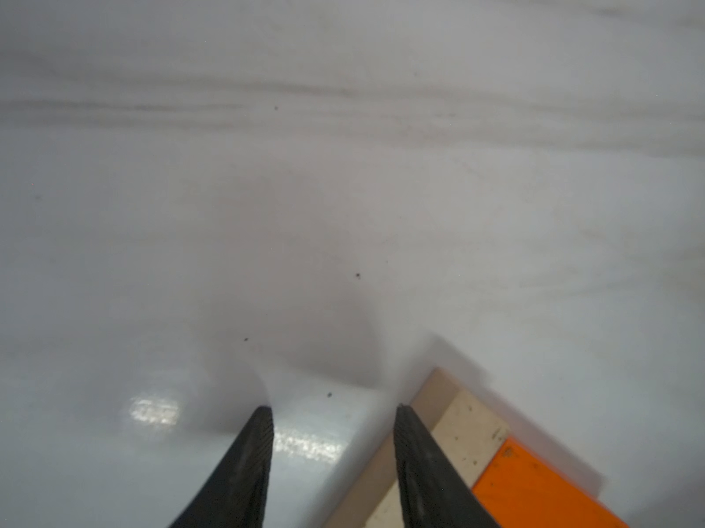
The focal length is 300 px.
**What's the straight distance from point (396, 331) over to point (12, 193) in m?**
roughly 0.114 m

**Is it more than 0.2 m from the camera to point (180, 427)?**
no

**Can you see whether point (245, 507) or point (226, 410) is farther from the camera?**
point (226, 410)

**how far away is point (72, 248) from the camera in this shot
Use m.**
roughly 0.075 m

